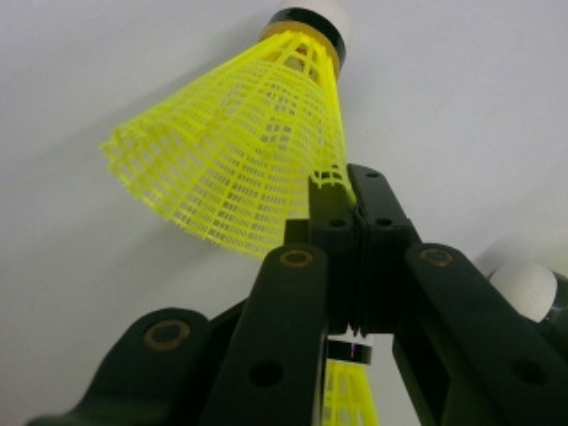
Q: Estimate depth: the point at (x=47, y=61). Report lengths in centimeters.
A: around 13.9 cm
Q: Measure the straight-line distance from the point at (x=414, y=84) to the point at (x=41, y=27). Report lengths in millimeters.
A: around 141 mm
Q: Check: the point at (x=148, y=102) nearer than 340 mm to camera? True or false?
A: true
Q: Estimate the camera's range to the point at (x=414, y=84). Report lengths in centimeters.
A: around 16.1 cm
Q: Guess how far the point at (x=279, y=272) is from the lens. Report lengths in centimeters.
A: around 7.2 cm
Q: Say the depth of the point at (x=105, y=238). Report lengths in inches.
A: around 5.5 in
